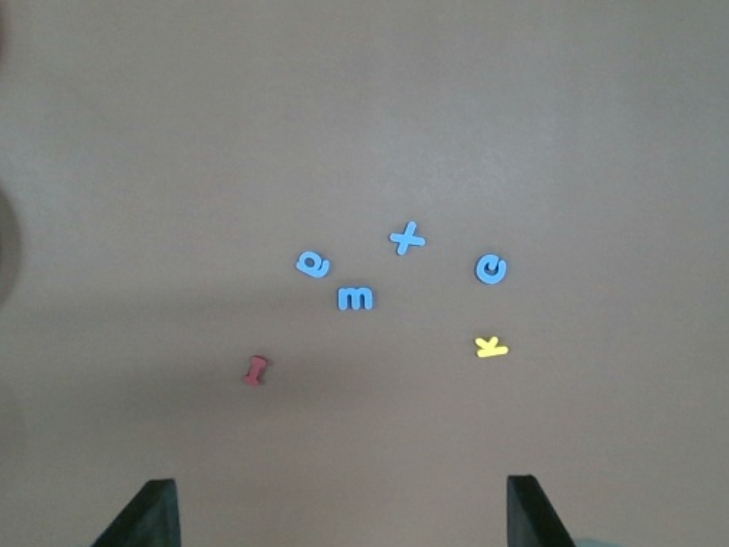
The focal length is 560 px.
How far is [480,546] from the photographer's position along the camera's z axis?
0.627 metres

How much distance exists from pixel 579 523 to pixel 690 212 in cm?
36.9

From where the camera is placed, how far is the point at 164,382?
0.615 metres

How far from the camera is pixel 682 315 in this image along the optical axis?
0.597 metres

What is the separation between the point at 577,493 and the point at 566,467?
0.034 meters

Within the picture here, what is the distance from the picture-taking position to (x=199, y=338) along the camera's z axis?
60.9cm

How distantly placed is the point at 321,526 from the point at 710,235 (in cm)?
53.7

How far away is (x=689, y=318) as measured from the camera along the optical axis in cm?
59.7

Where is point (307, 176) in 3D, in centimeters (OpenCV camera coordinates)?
(-5.9, -10.2, 59.1)

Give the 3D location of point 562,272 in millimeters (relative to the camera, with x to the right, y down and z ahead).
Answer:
(214, -1, 595)

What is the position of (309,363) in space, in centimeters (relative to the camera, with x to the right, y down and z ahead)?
(-6.0, 9.8, 61.0)

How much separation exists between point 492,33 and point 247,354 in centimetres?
42.6

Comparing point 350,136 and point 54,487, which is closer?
point 350,136

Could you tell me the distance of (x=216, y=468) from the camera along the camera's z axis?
0.624 metres

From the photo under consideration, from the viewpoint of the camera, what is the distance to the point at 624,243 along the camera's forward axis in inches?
23.25

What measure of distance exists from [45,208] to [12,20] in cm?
19.2

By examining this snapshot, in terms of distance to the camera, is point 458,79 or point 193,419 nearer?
point 458,79

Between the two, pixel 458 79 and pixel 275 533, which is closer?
pixel 458 79

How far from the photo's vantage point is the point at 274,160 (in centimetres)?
58.9

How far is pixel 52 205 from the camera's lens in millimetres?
598

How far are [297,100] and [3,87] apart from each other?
30.5 centimetres
